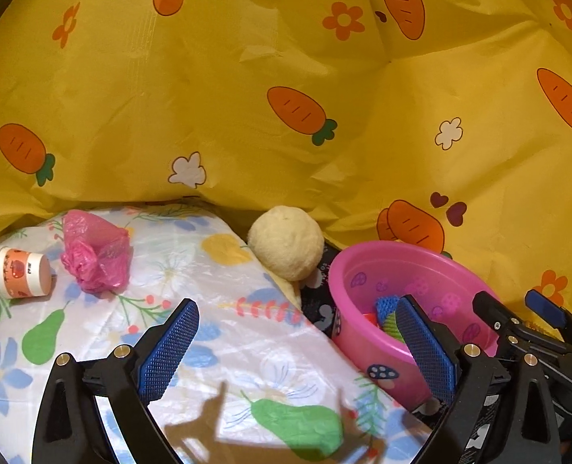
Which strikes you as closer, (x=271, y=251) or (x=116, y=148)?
(x=116, y=148)

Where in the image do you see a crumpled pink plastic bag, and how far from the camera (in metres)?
(95,254), 0.204 metres

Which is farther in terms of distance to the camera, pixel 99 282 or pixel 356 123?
pixel 356 123

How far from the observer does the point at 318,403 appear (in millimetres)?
185

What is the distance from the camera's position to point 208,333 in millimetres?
236

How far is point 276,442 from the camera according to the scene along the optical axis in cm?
14.5

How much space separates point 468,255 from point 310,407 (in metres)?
0.40

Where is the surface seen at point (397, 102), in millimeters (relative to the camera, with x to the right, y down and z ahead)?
(236, -281, 435)

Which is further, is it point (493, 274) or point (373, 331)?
point (493, 274)

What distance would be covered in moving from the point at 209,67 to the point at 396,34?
14.72 inches

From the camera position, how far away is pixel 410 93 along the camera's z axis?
40.6 centimetres

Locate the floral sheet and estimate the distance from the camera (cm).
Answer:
(236, 339), 23.8 cm

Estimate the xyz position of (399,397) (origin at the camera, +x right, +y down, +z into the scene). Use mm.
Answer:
(118, 177, 197)

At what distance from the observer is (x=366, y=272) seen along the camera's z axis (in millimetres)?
346

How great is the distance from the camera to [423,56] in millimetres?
349

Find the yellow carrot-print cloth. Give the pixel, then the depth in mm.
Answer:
(300, 77), 408 mm

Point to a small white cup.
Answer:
[21, 272]

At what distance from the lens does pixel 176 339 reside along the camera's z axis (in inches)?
3.45

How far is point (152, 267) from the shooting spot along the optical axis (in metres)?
0.29

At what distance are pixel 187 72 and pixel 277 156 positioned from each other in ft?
0.85

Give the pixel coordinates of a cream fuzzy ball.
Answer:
(286,248)

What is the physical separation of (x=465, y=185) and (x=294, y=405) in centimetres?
43.2
